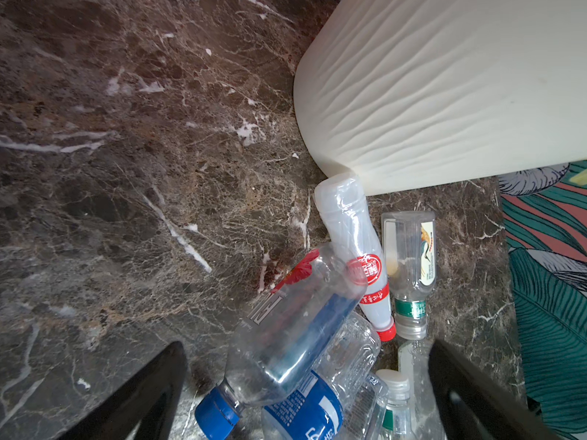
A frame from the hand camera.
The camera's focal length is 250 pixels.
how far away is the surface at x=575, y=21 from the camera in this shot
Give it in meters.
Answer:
0.109
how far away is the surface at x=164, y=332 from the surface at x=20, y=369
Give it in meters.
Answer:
0.081
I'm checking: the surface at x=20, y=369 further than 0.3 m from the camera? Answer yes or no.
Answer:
no
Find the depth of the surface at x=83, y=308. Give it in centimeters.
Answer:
19.1
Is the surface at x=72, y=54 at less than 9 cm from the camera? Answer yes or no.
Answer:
no
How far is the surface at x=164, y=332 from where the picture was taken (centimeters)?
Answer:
21.4
